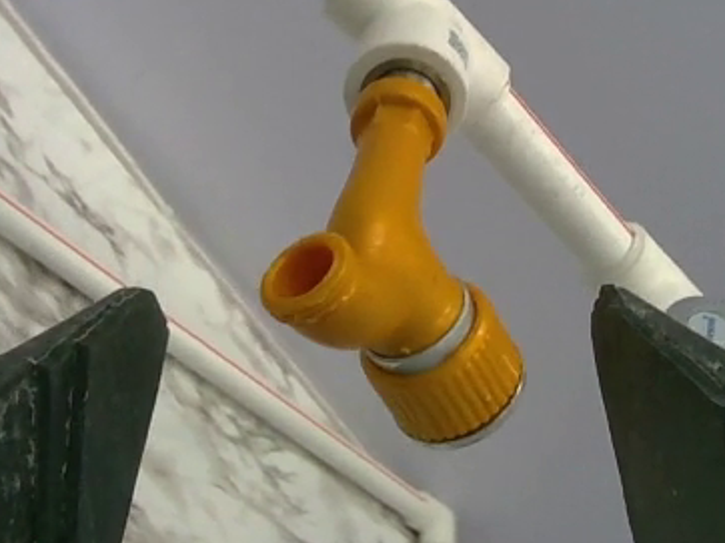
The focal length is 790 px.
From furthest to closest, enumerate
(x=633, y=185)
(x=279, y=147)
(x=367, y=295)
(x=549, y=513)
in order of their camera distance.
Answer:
1. (x=549, y=513)
2. (x=279, y=147)
3. (x=633, y=185)
4. (x=367, y=295)

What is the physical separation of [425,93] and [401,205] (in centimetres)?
4.9

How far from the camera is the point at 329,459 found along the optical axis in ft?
2.340

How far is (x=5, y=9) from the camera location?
692 mm

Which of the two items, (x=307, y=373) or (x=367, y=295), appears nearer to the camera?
(x=367, y=295)

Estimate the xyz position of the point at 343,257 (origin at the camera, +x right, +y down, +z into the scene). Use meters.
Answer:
(-0.004, -0.003, 0.156)

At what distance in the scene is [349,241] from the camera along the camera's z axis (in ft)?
0.549

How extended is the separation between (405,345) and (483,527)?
654mm

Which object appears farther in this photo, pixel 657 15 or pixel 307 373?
pixel 307 373

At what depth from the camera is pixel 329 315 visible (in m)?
0.154

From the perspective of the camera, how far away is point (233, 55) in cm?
65.5

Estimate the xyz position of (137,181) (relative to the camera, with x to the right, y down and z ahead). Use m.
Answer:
(-0.202, -0.082, 0.713)

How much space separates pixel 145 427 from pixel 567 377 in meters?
0.584

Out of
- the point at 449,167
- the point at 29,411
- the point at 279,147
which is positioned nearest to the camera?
the point at 29,411

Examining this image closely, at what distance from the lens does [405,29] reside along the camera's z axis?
22.7cm

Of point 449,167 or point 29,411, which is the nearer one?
point 29,411

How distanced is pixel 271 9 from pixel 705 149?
0.357m

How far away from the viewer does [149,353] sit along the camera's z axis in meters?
0.144

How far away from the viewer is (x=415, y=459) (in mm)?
767

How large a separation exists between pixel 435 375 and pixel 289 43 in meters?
0.508

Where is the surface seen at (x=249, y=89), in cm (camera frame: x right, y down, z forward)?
(-9.6, -15.5, 66.2)

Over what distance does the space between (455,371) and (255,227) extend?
552 mm

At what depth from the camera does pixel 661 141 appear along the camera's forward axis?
56.9cm
